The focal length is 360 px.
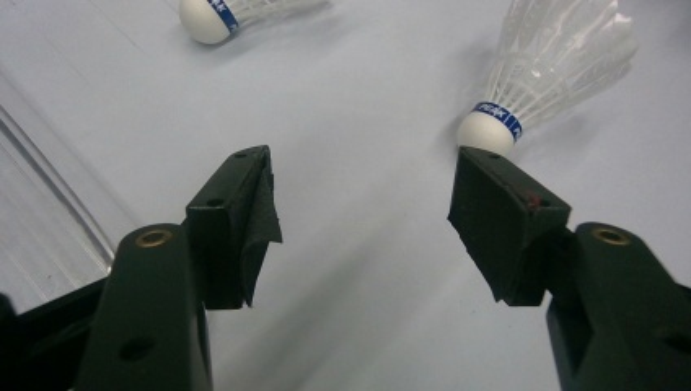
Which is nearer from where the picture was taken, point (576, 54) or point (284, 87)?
point (576, 54)

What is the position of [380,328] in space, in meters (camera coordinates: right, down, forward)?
(0.014, 0.055, 0.147)

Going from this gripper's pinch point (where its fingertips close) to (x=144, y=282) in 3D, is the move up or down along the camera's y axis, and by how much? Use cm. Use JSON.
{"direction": "down", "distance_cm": 2.0}

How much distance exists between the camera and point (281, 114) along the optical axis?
17.9cm

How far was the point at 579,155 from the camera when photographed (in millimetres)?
186

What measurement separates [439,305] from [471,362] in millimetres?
26

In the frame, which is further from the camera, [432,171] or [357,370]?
[432,171]

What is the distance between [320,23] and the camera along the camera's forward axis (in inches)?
7.98

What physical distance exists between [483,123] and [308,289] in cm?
10.7

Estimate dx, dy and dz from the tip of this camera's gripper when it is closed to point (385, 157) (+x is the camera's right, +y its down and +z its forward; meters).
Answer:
(0.015, -0.015, 0.068)

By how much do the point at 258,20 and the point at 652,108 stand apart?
232 mm

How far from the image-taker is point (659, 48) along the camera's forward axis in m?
0.22

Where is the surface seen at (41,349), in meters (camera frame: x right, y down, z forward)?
(-0.052, 0.026, 0.061)

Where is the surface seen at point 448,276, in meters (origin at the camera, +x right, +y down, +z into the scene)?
(0.046, 0.036, 0.157)

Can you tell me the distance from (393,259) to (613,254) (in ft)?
0.31

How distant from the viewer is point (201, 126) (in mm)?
172

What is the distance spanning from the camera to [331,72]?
7.53 inches

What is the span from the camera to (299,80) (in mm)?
187

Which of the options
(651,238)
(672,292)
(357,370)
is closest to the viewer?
(672,292)

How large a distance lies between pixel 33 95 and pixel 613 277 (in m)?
0.23

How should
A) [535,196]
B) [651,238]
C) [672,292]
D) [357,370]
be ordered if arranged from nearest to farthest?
[672,292] → [535,196] → [357,370] → [651,238]

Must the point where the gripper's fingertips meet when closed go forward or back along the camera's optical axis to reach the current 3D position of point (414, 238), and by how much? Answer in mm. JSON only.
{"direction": "forward", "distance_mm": 54}

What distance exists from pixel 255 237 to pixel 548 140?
17.0 cm

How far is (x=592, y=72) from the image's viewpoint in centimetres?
15.6

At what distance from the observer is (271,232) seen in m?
0.09

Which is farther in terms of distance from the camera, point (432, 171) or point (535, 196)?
point (432, 171)

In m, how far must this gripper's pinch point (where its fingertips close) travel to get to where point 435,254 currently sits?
0.07
